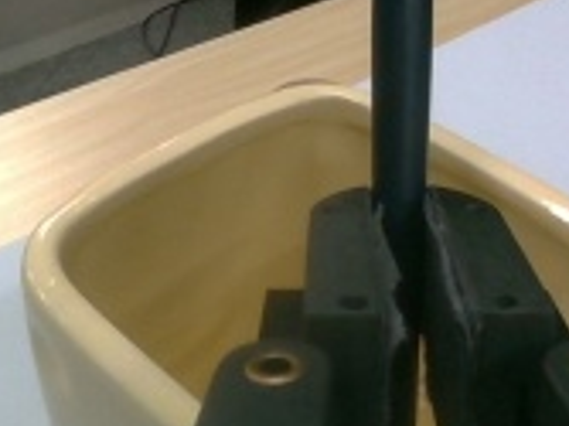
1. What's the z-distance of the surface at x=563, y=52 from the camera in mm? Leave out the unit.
405
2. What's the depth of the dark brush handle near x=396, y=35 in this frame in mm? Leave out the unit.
91
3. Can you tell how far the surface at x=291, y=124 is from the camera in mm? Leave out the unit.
149
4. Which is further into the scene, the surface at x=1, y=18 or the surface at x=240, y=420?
surface at x=1, y=18
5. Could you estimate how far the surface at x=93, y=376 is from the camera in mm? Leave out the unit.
85
